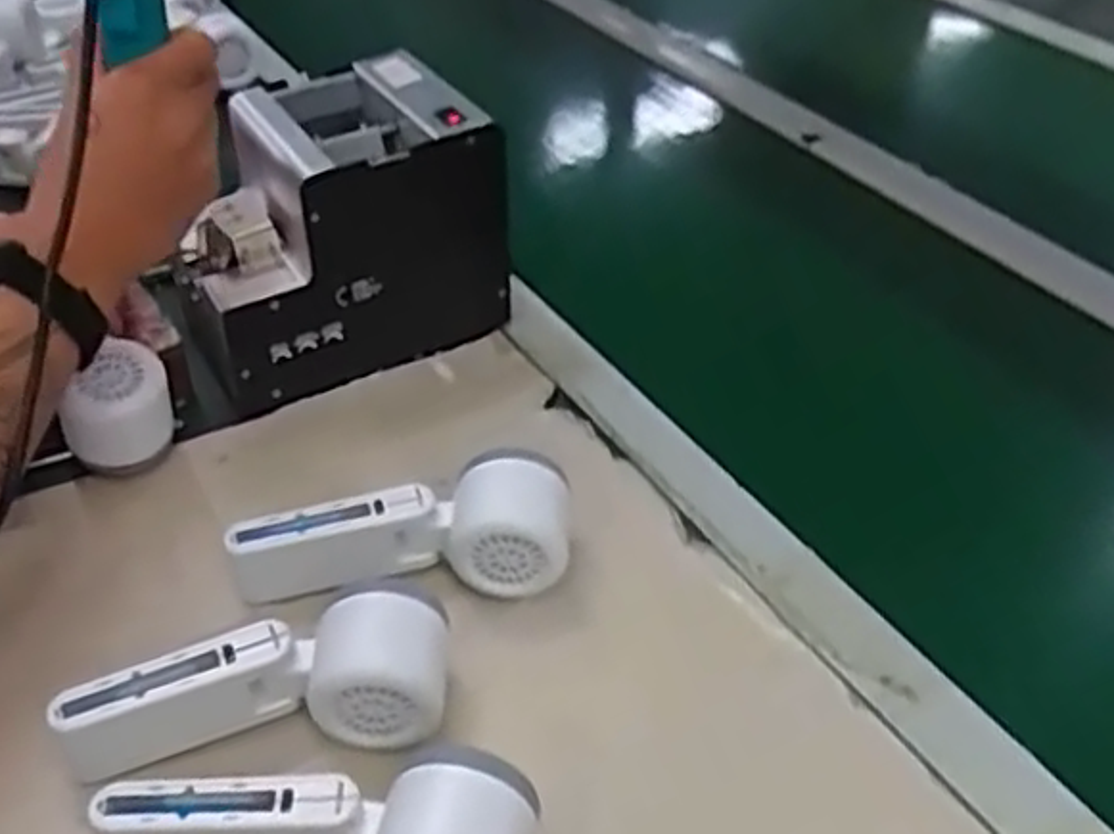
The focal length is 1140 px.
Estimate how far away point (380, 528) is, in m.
0.541
